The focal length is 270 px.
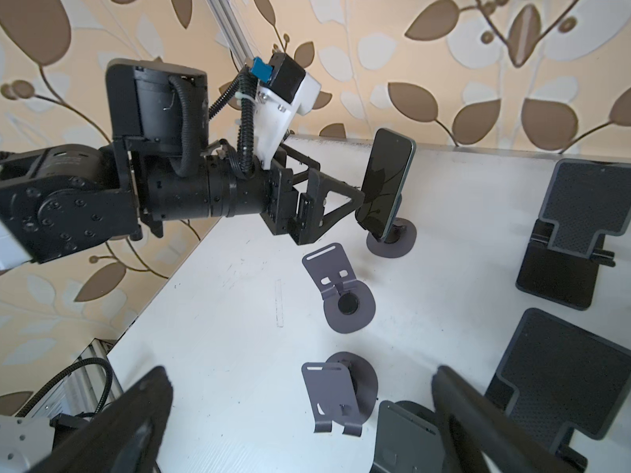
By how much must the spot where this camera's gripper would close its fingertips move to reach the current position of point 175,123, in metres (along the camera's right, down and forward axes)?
(-0.100, -0.128, 0.098)

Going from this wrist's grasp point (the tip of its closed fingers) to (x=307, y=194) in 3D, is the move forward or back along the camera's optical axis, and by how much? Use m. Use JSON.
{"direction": "forward", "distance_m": 0.148}

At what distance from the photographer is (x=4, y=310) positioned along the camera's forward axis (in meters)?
0.481

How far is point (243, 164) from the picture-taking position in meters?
0.229

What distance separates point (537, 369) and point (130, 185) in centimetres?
35.5

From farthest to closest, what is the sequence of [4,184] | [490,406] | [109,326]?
[109,326]
[4,184]
[490,406]

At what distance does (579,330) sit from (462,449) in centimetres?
21.7

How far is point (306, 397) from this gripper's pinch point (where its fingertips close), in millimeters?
334

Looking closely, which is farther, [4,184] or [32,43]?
[32,43]

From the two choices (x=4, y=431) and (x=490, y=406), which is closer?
(x=490, y=406)

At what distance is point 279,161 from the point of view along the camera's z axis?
0.909 feet

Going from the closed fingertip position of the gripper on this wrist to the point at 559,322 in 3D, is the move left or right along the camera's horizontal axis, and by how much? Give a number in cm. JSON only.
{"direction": "right", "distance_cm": 20.5}

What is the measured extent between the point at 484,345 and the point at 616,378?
0.467 ft

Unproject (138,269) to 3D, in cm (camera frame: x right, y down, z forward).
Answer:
(-44.7, 7.8, 64.8)

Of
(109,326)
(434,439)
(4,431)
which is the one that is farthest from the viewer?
(109,326)

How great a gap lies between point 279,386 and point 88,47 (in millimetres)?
664

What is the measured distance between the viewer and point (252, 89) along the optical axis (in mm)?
223

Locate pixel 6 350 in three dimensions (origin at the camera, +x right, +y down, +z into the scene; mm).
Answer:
(-611, 211, 499)

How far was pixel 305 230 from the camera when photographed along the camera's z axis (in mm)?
252

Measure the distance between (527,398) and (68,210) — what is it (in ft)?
1.254

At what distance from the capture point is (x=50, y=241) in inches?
7.12

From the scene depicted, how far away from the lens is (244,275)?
559 millimetres

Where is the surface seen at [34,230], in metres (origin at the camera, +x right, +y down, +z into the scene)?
(-0.194, -0.004, 0.173)

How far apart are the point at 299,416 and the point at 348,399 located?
0.105 metres

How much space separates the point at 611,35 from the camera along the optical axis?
34.3 centimetres

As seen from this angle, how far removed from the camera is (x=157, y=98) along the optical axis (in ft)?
0.596
